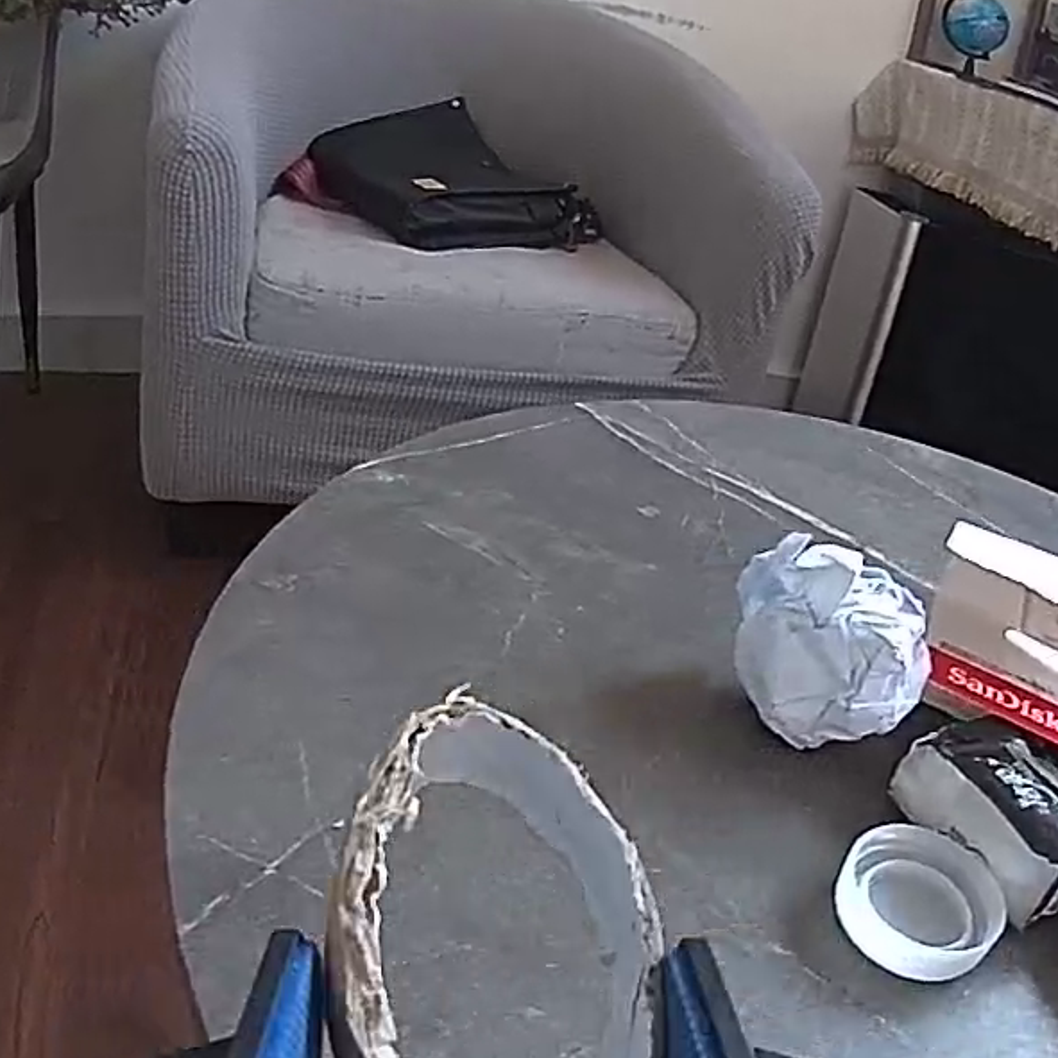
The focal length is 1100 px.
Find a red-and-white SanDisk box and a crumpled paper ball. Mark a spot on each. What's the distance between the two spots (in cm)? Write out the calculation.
Red-and-white SanDisk box: at (1042, 647), depth: about 29.9 cm
Crumpled paper ball: at (829, 641), depth: about 26.0 cm
Offset across the image: about 8.2 cm
Depth offset = 29.9 - 26.0 = 3.9 cm
Total distance = sqrt(offset across the image^2 + depth offset^2) = sqrt(8.2^2 + 3.9^2) = 9.1 cm
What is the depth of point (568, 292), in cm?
111.7
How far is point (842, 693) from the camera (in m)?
0.26
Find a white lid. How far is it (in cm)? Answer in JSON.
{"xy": [922, 899], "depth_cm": 24.3}
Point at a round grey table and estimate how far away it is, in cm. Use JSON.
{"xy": [496, 573], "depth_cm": 33.0}
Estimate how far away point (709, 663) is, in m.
0.31
